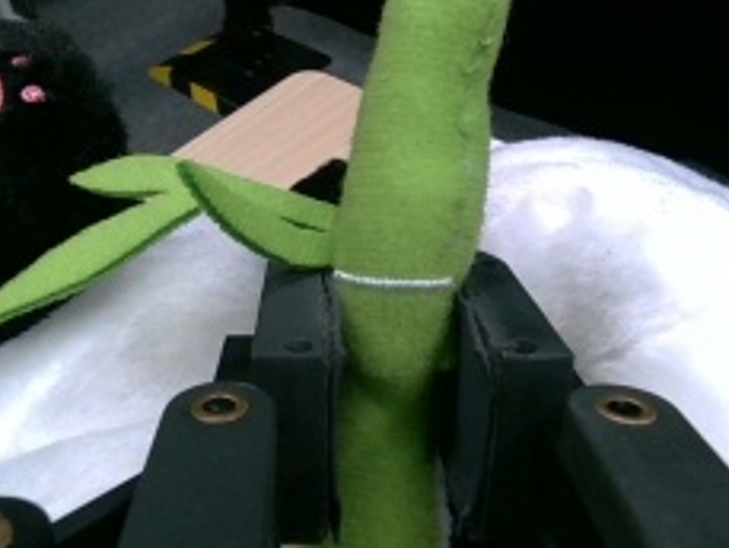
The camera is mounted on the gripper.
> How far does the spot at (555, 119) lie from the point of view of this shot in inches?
I'd say 57.0 in.
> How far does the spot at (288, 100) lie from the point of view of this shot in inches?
I'd say 24.9 in.
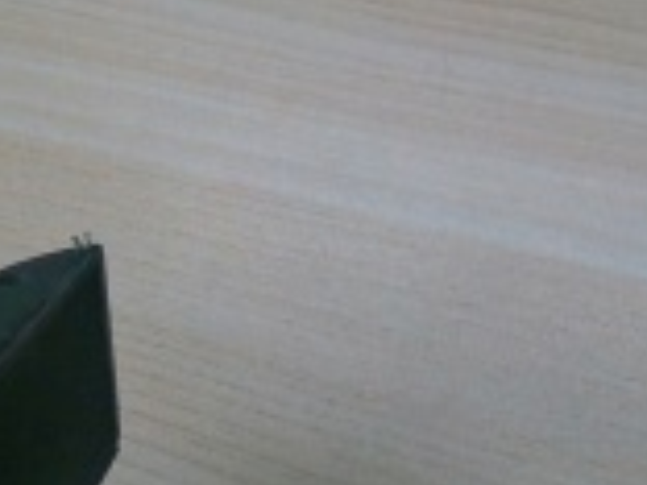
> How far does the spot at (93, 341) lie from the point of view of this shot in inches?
I'd say 3.5 in.
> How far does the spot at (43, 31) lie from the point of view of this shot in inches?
I'd say 7.3 in.
